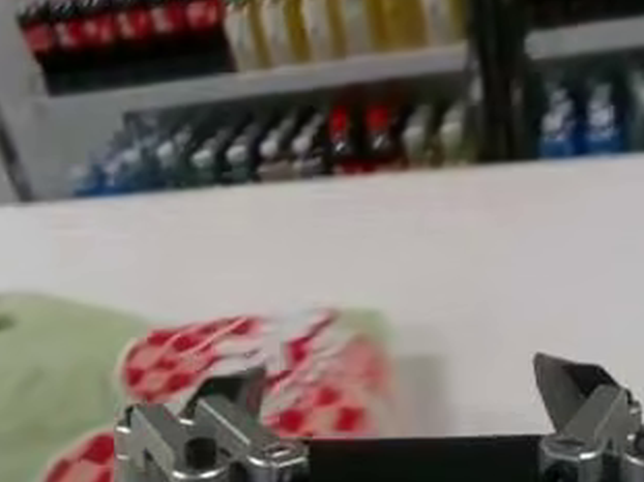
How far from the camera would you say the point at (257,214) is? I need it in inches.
19.9
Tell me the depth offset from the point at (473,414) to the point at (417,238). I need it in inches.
5.4
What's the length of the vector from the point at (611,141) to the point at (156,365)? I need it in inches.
39.2
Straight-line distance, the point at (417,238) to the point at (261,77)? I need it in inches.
35.3
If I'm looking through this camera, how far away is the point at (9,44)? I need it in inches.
80.3
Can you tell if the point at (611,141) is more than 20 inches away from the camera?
yes
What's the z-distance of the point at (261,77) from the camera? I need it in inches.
49.2
